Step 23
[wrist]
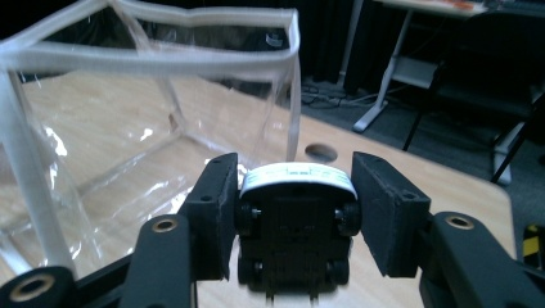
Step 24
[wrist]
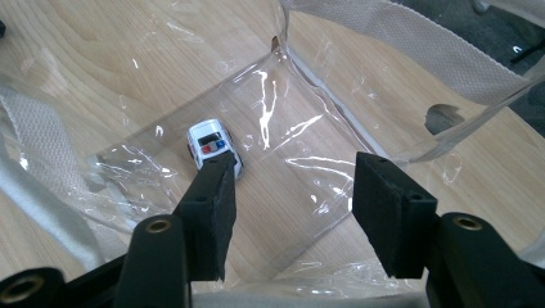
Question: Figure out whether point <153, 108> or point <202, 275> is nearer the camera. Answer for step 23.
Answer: Point <202, 275> is nearer.

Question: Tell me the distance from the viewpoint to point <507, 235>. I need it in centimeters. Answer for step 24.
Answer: That's 29.0cm.

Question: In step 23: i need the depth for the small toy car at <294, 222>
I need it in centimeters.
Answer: I'd say 9.2cm.

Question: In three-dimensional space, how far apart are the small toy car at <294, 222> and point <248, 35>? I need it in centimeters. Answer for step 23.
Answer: Somewhere around 22.1cm.

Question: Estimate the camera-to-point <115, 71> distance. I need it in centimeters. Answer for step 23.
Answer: 12.9cm or so.

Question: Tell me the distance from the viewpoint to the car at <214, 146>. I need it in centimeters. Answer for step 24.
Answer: The depth is 24.5cm.

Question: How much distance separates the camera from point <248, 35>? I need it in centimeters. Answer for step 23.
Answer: About 26.3cm.

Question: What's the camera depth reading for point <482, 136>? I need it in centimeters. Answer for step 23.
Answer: Roughly 174.3cm.

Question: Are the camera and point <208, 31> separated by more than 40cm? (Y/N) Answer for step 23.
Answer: N

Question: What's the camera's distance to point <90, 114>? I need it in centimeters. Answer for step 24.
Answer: Estimated at 28.5cm.

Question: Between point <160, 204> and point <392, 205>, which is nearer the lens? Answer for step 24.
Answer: Point <392, 205>.

